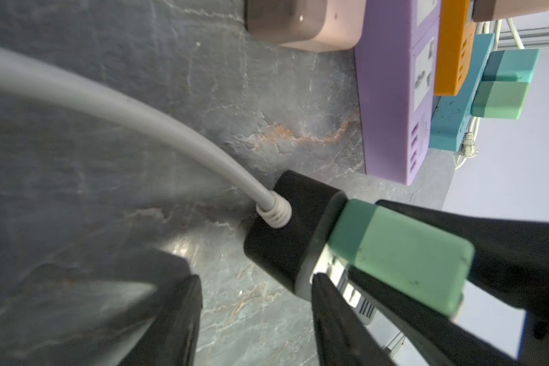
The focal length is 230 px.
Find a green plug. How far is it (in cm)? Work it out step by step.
Location: (421, 259)
Opposite edges: (387, 284), (419, 221)
Size in the image = √((419 − 387)² + (284 − 221)²) = 71 px
Physical size ≈ 2.6 cm
Distance = focal length × physical size / size in the image = 230 × 2.6 / 71 = 8.4 cm
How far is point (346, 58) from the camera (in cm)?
14.2
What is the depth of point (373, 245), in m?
0.093
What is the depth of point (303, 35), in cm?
8.0
